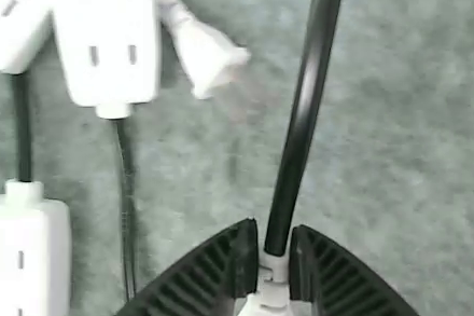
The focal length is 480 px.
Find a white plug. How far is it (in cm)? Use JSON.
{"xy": [106, 9], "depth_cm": 15.4}
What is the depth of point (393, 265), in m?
0.197
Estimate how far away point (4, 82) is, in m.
0.189
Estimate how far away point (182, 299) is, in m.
0.098
